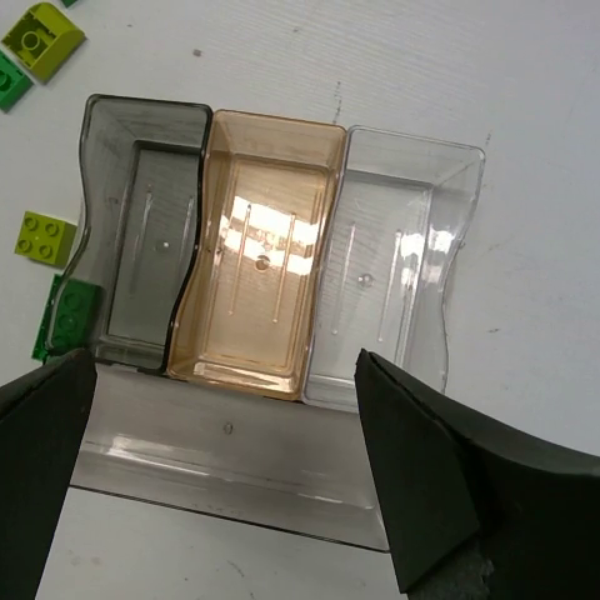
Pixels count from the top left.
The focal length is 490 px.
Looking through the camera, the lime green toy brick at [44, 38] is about 35cm away.
